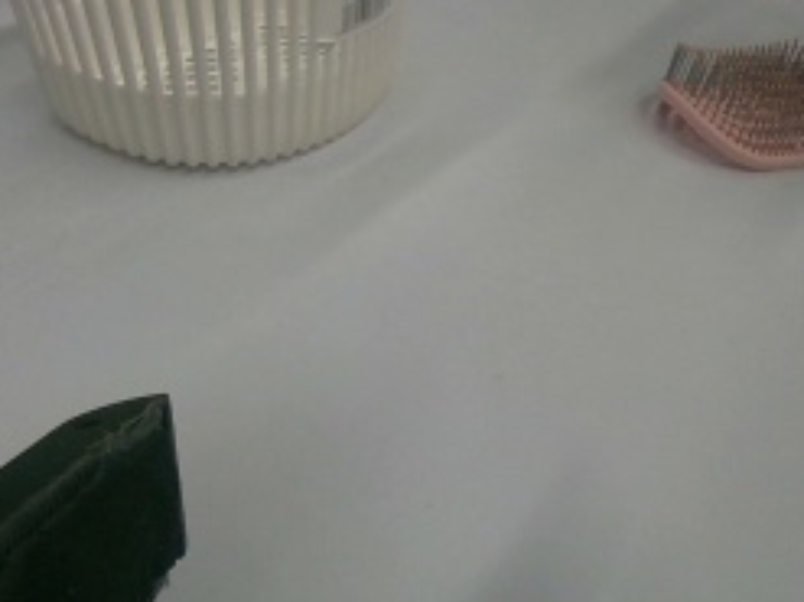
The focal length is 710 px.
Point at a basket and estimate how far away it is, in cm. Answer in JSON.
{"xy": [206, 66], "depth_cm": 22.9}
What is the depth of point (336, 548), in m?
0.17
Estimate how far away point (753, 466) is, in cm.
21.3
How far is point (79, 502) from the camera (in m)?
0.07
